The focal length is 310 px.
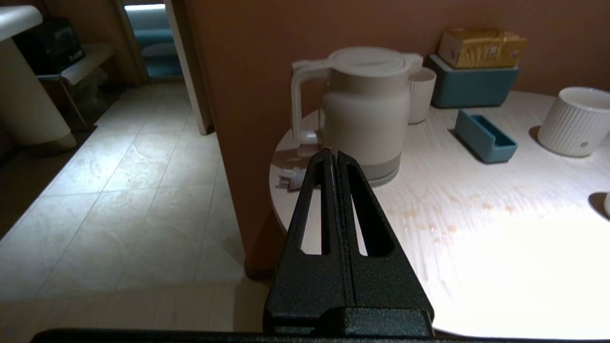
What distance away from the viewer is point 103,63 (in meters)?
2.50

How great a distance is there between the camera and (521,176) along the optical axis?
541 millimetres

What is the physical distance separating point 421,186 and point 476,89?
0.35 metres

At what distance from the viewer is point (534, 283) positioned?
0.37 meters

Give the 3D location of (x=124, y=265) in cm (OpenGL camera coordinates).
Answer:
(-75.8, -37.0, -128.3)

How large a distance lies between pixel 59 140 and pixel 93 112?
1.544ft

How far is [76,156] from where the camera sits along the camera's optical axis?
191.0 centimetres

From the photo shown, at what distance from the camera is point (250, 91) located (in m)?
0.77

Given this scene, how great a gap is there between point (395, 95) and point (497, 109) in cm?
44.6

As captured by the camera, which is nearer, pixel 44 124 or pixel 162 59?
pixel 44 124

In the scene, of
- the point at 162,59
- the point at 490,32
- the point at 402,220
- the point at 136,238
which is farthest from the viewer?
the point at 162,59

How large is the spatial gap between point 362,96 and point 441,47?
0.42 meters

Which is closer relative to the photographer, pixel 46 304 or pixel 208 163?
pixel 46 304

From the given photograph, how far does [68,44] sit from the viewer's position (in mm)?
2026

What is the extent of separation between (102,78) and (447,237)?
279.0cm

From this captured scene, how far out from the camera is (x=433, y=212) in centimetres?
46.9

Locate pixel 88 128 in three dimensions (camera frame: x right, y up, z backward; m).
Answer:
(-1.501, 0.326, -2.115)

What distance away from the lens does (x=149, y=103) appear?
245.8 centimetres

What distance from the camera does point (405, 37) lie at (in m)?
0.73

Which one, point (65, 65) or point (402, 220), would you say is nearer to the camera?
point (402, 220)

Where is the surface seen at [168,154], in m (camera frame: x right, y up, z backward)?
(-0.850, 0.137, -1.909)

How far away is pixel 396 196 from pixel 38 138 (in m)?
2.18

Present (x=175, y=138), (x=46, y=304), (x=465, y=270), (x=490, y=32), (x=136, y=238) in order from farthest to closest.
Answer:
(x=175, y=138), (x=136, y=238), (x=46, y=304), (x=490, y=32), (x=465, y=270)
